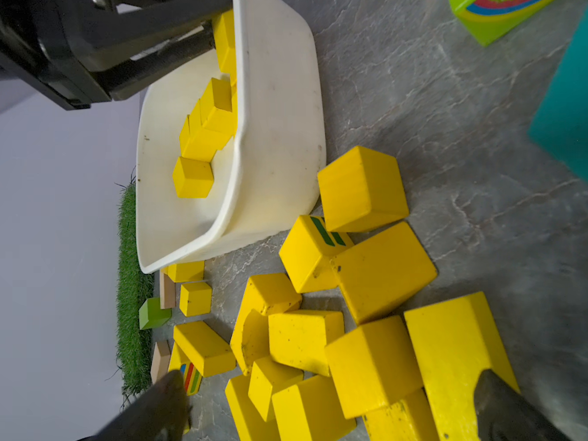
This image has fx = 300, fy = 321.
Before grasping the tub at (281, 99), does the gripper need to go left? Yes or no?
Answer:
Yes.
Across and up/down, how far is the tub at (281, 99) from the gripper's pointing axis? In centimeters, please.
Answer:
Left 2.5 centimeters, up 7.0 centimeters.
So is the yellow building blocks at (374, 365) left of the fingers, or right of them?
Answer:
Right.
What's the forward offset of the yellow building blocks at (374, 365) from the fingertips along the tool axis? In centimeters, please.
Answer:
About 2.2 centimeters.
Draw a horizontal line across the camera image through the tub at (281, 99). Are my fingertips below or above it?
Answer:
Below.
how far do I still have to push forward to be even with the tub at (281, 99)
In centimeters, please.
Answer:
About 10.4 centimeters.
